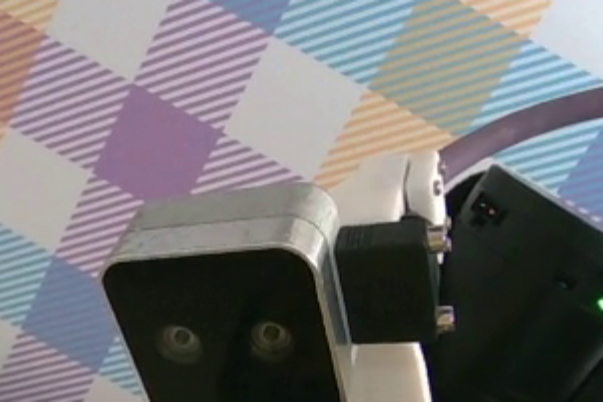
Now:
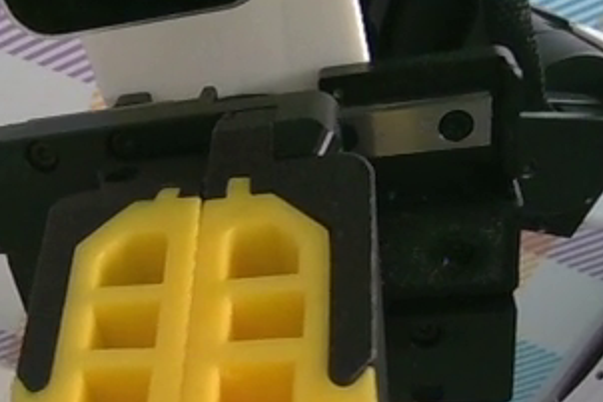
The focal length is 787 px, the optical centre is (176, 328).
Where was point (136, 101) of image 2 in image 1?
moved
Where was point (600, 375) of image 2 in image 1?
out of view
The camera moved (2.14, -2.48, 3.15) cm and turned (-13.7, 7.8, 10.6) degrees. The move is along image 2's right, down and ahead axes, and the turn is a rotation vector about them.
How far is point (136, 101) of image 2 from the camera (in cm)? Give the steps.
Match in image 1: it moved, so can't triangulate
Estimated depth: about 15.0 cm
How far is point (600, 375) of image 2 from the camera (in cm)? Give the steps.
Match in image 1: out of view, so can't triangulate
Estimated depth: about 45.0 cm
